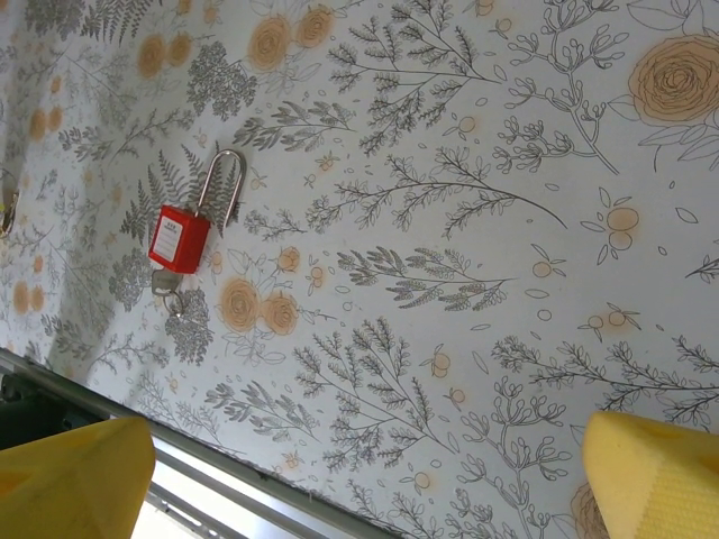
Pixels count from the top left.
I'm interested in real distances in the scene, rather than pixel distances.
| point-to-point distance pixel x=136, y=88–pixel x=536, y=168 | 37.1 cm |
| point-to-point distance pixel x=167, y=305–pixel x=616, y=136 | 34.3 cm |
| point-to-point distance pixel x=673, y=161–pixel x=272, y=503 | 31.0 cm |
| pixel x=673, y=161 distance from lens | 19.4 cm |
| closest between pixel x=272, y=503 and pixel x=167, y=305 | Pixel x=272, y=503 |
